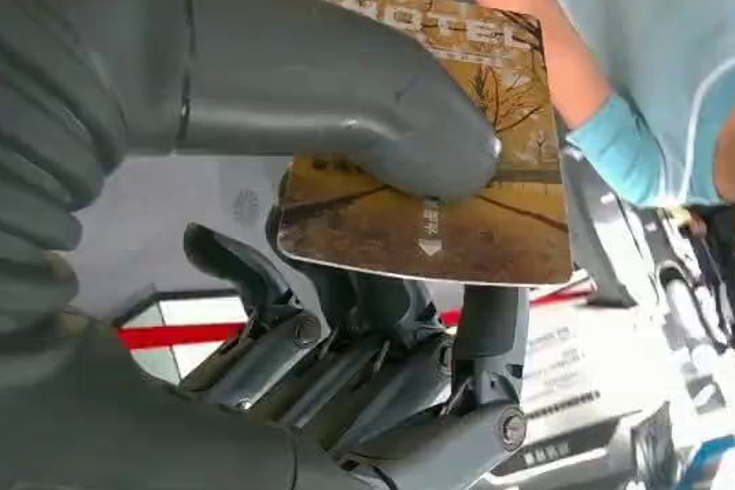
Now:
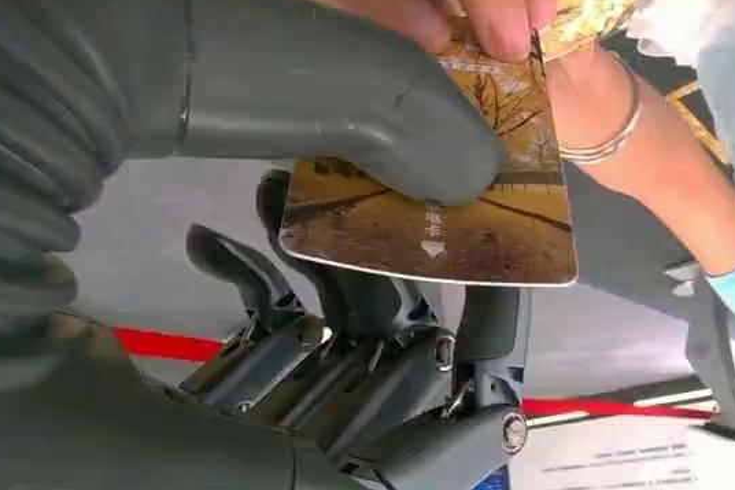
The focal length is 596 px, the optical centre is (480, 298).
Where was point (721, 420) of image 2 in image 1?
[599, 294]
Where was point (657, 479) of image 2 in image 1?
[550, 365]
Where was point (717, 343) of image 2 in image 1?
[584, 228]
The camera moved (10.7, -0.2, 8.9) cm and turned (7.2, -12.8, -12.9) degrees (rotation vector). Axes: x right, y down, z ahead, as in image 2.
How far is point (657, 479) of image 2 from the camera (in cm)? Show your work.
In image 1: (550, 365)
Lens distortion: small
With the camera's turn undone = (550, 365) rotated by (-7.2, 12.8, 12.9) degrees = (666, 478)
Shift in x = 666 - 657 = 9 px, too small to triangulate
Depth by eye: about 665.9 cm
